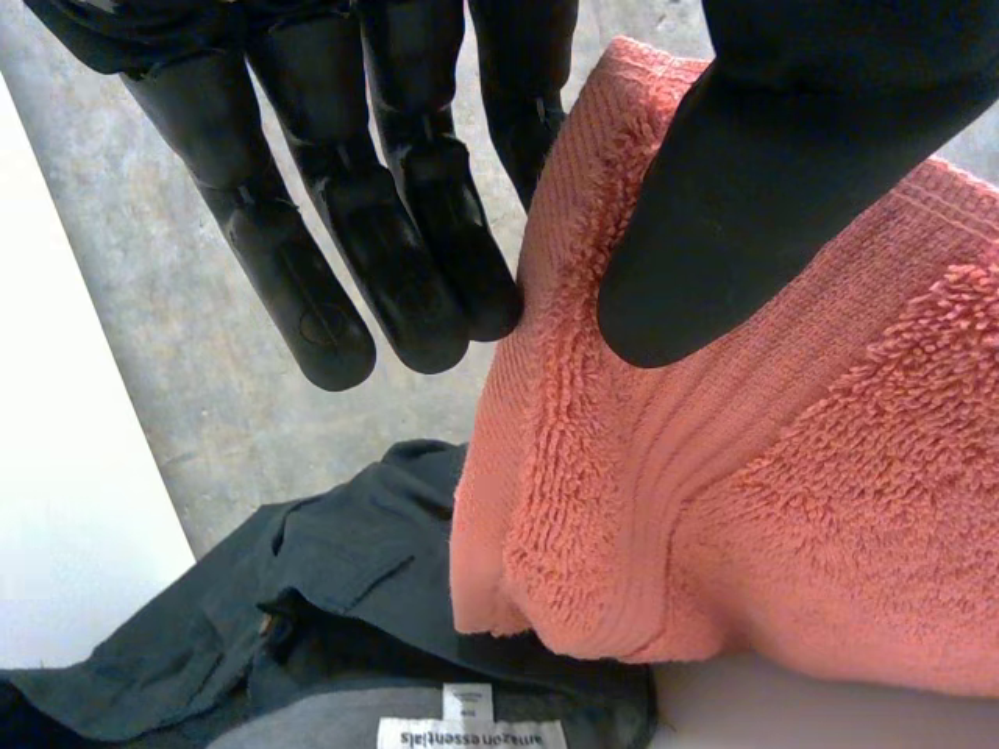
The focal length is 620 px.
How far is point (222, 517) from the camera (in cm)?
61.3
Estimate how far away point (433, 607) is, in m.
0.28
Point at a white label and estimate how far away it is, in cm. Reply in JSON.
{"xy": [465, 701], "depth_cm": 24.4}
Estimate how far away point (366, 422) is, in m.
0.63
